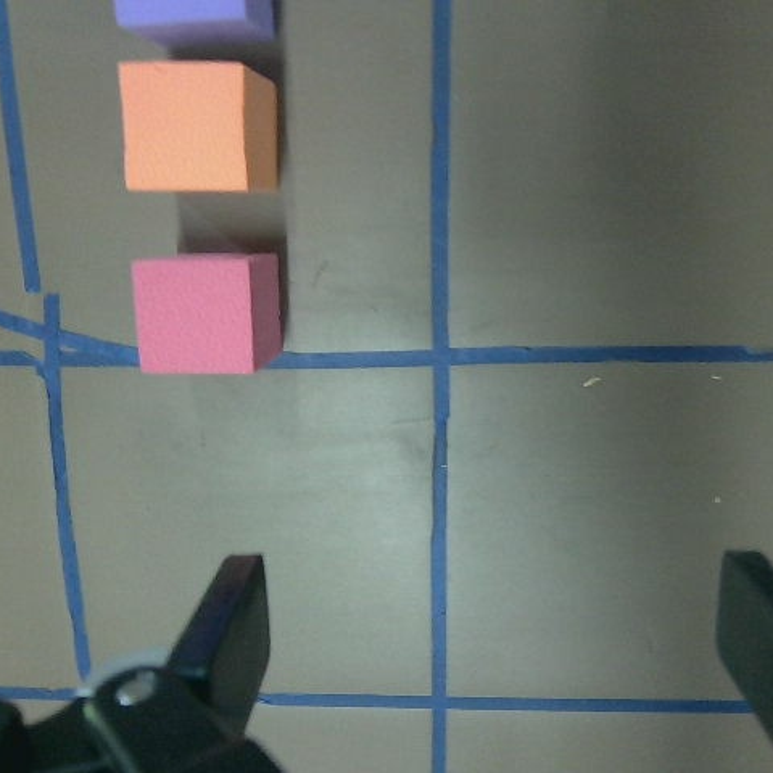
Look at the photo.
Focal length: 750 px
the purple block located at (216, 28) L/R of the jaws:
Left.
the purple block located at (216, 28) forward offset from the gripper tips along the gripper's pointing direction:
23.5 cm.
